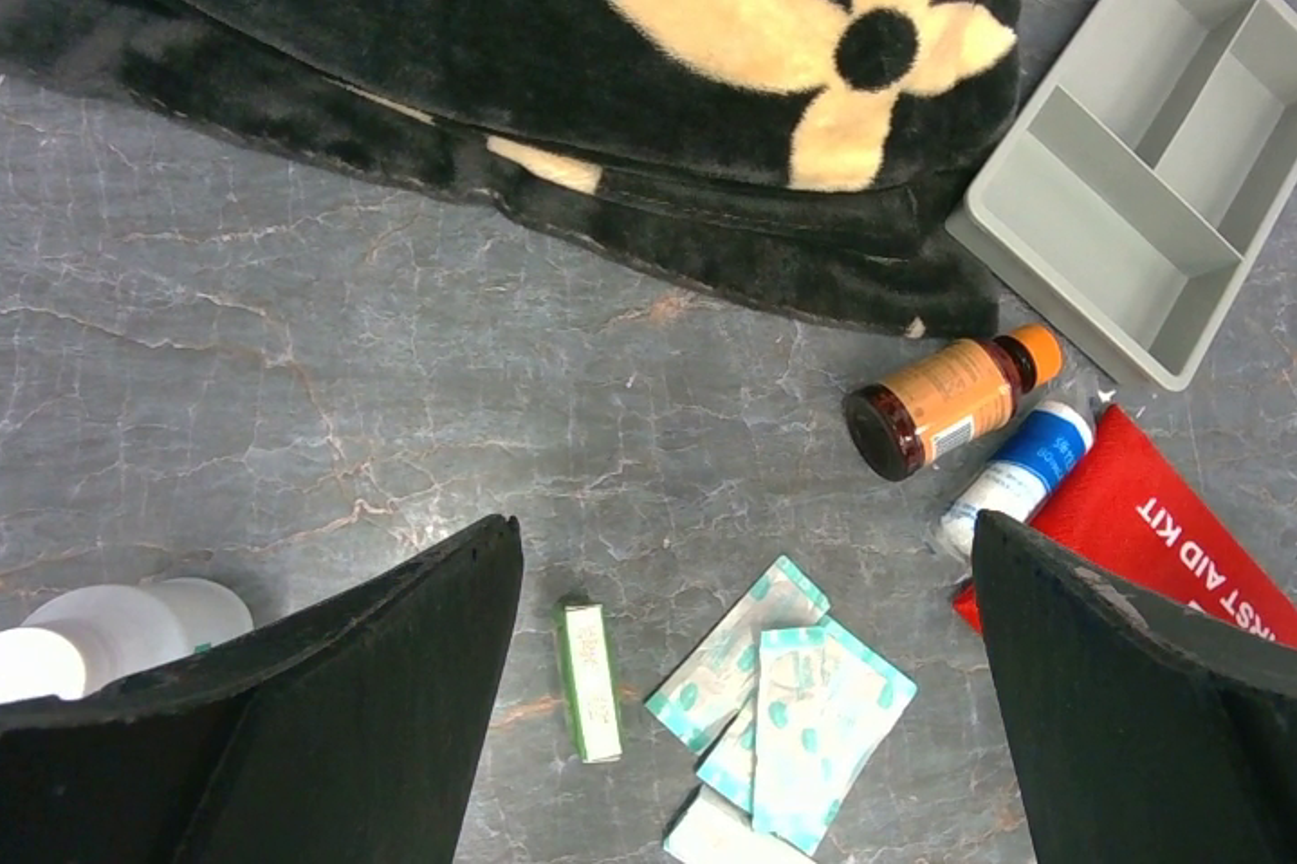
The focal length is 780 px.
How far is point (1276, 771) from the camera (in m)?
0.06
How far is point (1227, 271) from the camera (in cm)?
39.5
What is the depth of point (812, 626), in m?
0.34
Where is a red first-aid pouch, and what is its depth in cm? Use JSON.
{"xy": [1126, 513], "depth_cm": 37.5}
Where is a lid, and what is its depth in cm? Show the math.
Location: (1030, 336)
Edges: (1027, 325), (1055, 376)
Apparent size = √((1055 − 1027)² + (376 − 325)²) = 58 px
True size ≈ 2.7 cm
Depth = focal length × true size ÷ apparent size = 780 × 2.7 ÷ 58 = 36.3 cm
